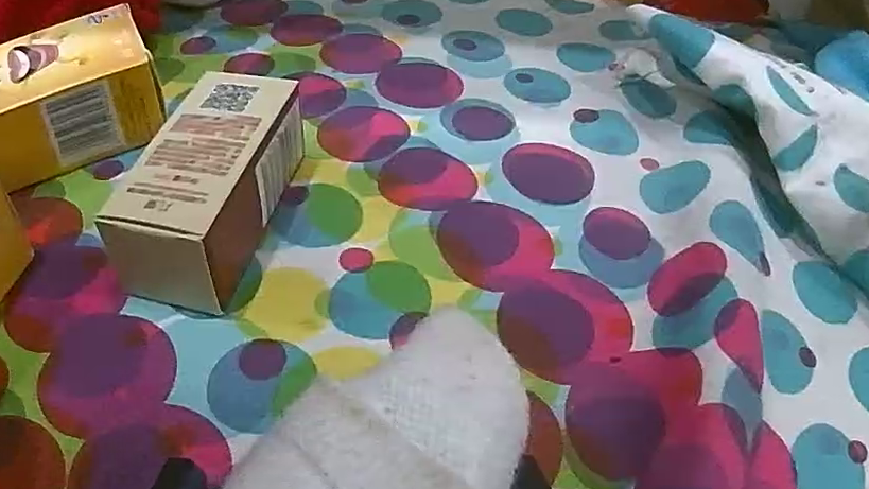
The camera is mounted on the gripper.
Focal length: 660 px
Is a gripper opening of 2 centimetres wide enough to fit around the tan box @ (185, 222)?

No.

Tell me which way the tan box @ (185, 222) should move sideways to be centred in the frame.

Right.

